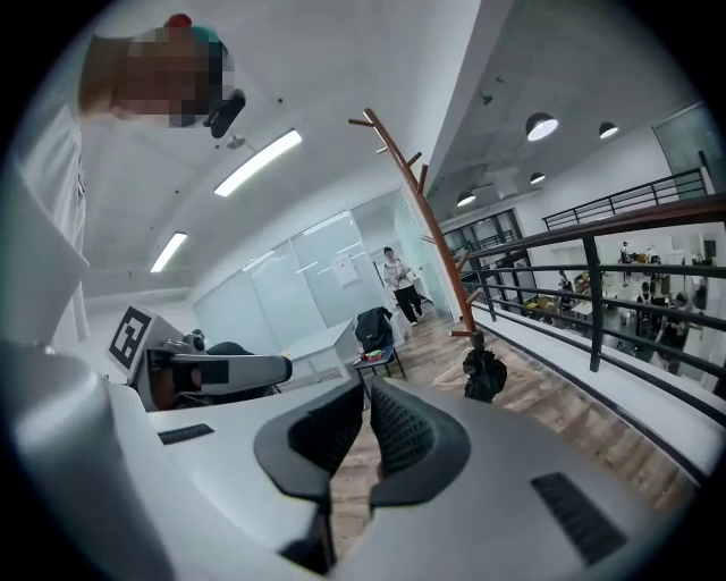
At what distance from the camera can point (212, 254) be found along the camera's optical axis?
9.562 feet

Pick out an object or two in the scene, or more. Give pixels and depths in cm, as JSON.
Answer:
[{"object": "coat stand", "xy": [425, 205], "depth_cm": 49.7}]

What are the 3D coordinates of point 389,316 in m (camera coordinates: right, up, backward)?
(0.248, -0.260, -1.964)

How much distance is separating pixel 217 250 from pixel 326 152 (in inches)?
115.18

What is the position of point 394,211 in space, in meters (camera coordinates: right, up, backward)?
(0.477, 1.514, -2.967)

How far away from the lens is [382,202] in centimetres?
266.8

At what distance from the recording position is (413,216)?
2493 mm

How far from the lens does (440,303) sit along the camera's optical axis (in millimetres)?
2956

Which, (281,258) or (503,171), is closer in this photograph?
(281,258)

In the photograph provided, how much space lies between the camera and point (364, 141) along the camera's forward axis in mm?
2229

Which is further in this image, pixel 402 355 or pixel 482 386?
pixel 402 355

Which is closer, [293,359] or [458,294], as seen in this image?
[458,294]

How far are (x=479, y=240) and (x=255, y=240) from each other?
6720 millimetres

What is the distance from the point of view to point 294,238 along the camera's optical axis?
271.4cm

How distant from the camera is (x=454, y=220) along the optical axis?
477.7 cm

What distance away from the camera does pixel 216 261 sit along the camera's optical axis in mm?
2932

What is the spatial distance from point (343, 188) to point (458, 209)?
3.823 m

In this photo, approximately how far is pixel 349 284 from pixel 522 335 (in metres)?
2.351
